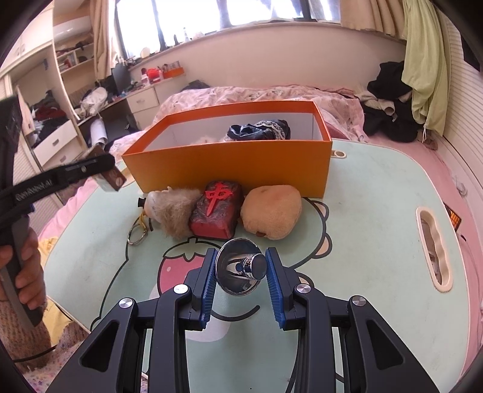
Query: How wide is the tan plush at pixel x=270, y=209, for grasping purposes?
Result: 0.049 meters.
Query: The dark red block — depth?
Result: 0.155 meters.
